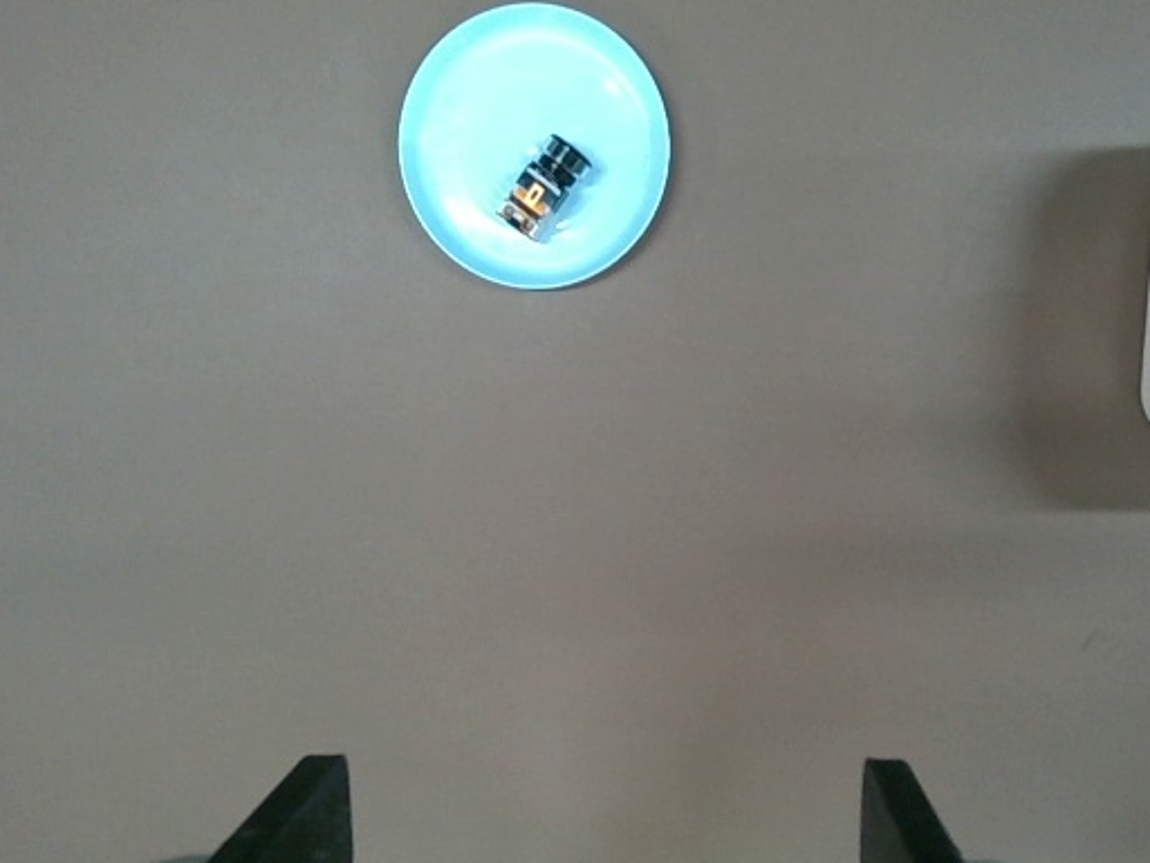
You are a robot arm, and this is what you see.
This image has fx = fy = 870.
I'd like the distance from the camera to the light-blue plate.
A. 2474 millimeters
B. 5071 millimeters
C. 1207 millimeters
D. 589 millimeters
D
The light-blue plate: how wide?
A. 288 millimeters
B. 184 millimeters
B
